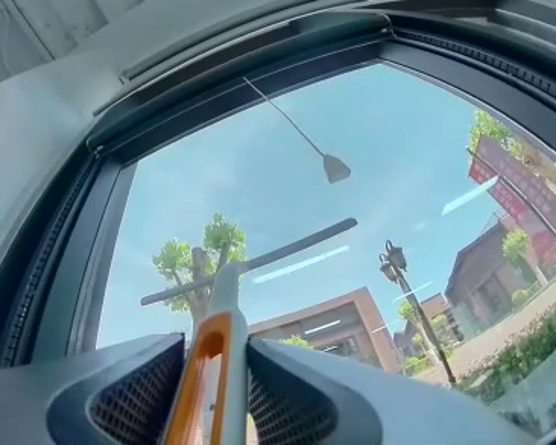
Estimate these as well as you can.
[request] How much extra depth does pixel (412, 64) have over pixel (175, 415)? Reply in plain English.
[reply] Around 39.6 centimeters deeper.
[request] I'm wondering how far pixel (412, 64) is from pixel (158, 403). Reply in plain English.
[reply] Roughly 68.8 centimeters in a straight line.
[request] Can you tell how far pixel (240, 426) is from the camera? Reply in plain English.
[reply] I'd estimate 6.0 centimeters.
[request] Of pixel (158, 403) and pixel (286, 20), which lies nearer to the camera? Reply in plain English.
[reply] Looks like pixel (158, 403).
